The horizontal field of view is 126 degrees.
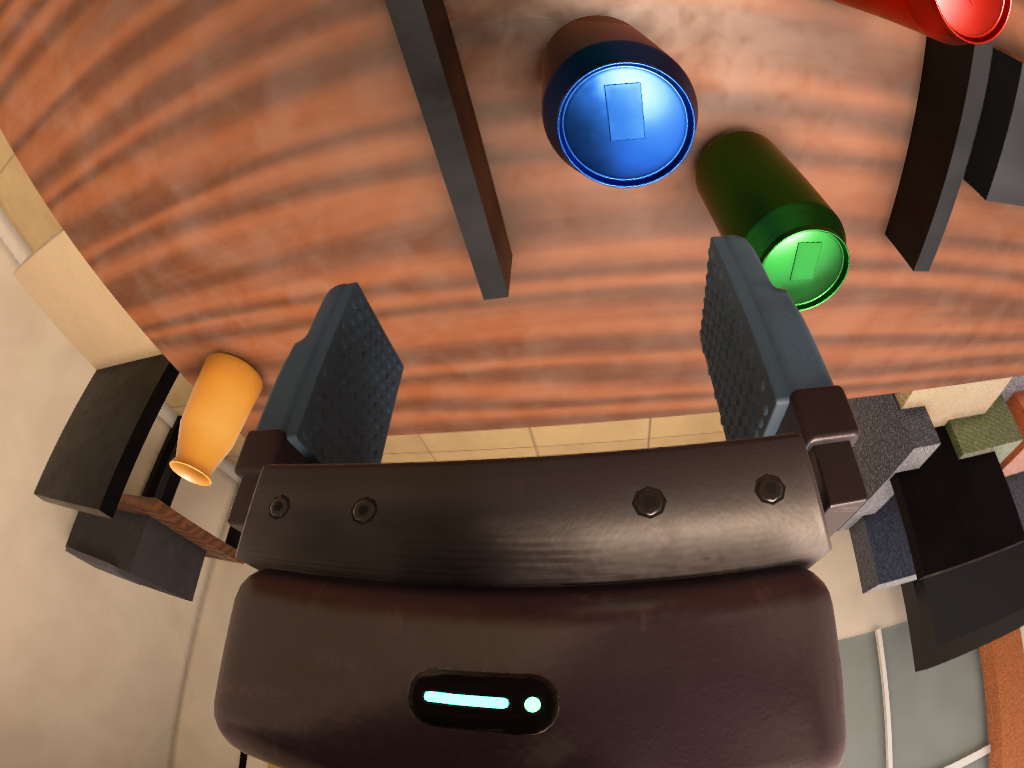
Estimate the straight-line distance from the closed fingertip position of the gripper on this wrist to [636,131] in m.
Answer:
0.092

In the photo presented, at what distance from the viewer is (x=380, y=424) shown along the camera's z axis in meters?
0.132

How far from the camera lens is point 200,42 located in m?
0.206

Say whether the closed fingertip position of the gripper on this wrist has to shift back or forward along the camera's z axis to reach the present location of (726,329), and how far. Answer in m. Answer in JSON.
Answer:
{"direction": "back", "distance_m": 0.026}

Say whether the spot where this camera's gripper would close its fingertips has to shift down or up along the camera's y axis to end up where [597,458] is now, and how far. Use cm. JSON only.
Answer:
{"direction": "down", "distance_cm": 3.3}

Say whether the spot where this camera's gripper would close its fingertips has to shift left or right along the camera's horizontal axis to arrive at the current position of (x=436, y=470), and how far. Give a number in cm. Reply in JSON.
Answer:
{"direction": "left", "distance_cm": 1.9}

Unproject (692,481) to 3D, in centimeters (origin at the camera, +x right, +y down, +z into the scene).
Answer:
(2.5, 1.4, 6.1)

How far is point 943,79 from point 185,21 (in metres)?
0.507

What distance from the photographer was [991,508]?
773 mm

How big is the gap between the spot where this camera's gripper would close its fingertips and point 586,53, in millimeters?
106

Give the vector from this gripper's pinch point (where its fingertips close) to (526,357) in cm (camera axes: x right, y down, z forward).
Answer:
(0.7, -0.4, 31.7)

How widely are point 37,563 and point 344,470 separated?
233.4cm

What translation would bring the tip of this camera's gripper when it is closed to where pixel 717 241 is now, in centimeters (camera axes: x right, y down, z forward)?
(4.4, -1.4, -2.6)

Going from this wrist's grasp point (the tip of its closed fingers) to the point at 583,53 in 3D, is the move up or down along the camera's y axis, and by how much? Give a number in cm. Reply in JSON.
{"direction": "up", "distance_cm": 10.4}

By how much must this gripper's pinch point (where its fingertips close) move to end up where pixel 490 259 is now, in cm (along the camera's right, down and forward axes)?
(-2.1, -6.0, 16.8)

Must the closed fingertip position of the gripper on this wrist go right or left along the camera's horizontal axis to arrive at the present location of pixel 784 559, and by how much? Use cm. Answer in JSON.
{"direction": "right", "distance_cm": 2.9}

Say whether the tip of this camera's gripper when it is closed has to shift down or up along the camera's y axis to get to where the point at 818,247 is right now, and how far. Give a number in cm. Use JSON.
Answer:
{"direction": "up", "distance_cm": 4.5}

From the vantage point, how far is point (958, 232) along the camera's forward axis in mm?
269

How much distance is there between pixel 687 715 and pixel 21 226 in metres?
2.393

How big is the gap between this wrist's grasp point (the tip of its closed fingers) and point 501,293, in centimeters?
19.6
